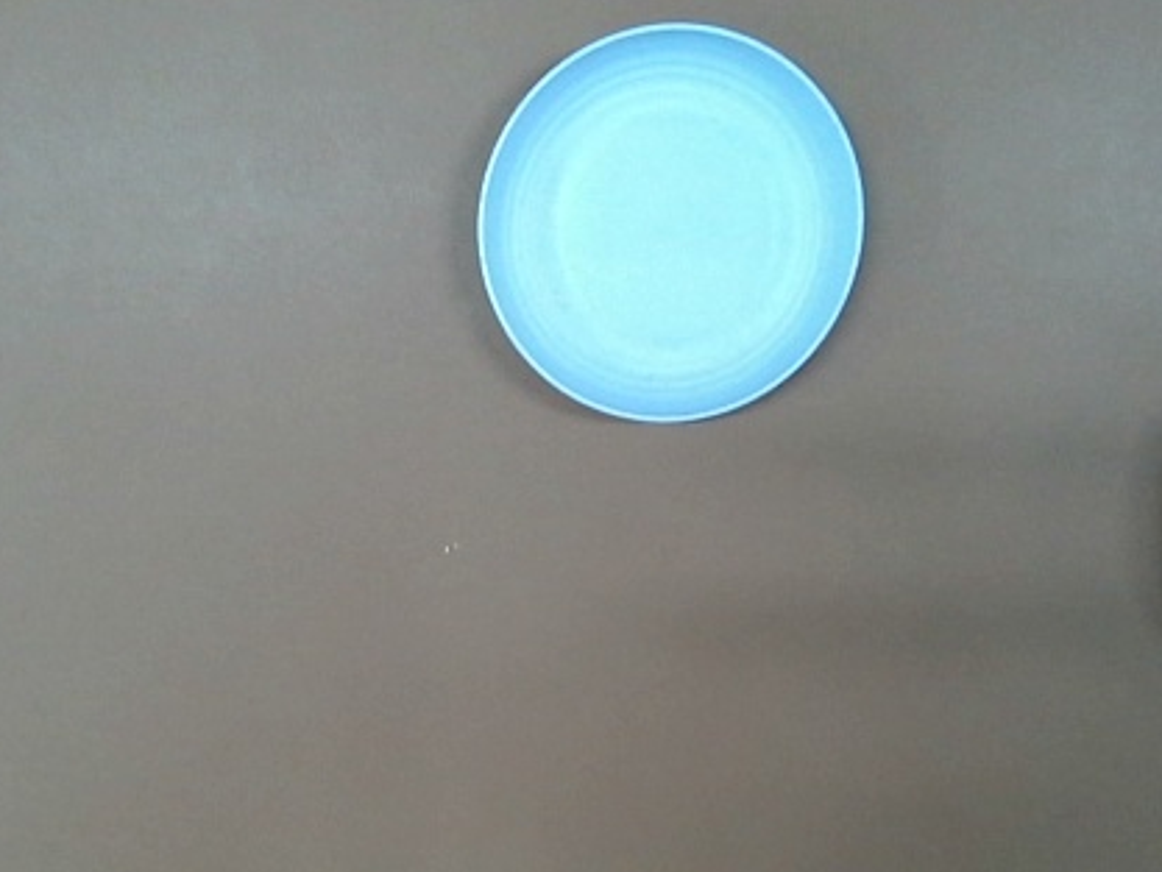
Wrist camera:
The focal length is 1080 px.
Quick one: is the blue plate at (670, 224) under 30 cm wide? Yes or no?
Yes.
